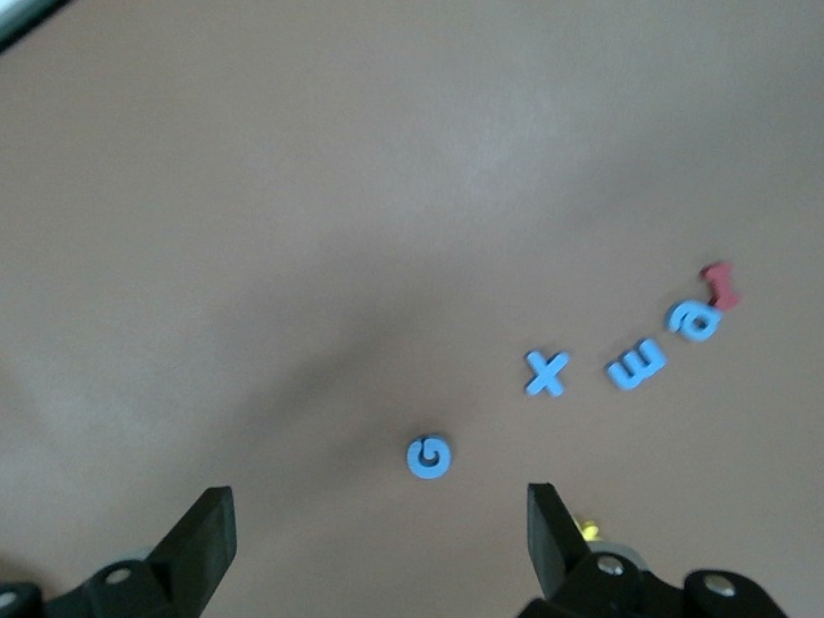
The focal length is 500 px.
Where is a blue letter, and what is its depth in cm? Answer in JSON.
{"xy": [627, 372], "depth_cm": 36.3}
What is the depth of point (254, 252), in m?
0.351
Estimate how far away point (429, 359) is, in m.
0.363
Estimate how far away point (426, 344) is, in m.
0.361
